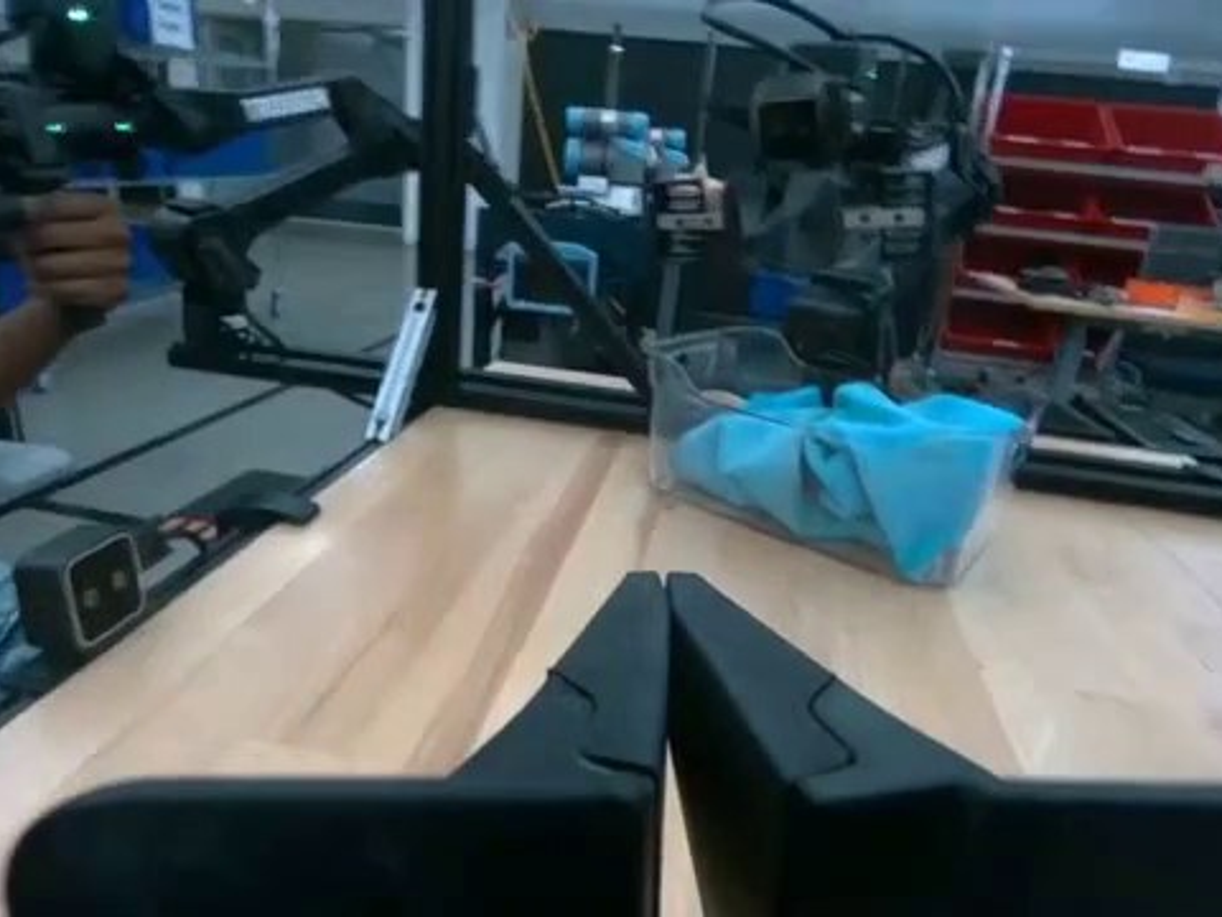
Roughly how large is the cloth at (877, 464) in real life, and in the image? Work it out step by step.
Actual size ≈ 16.1 cm
Endpoints: (738, 412), (981, 504)
Apparent size = sqrt((981 - 738)^2 + (504 - 412)^2) = 260 px
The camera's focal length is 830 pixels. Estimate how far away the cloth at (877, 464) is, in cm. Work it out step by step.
Distance = focal length * actual size / apparent size = 830 * 16.1 / 260 = 51.4 cm
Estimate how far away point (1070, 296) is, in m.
2.841
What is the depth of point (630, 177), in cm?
254.4
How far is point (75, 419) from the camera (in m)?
2.979
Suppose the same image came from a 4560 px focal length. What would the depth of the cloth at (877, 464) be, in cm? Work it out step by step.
Distance = focal length * actual size / apparent size = 4560 * 16.1 / 260 = 282.4 cm
